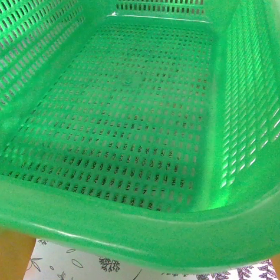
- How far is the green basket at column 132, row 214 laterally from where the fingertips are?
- left: 0.5 centimeters
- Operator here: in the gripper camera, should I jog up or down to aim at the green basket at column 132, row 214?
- up
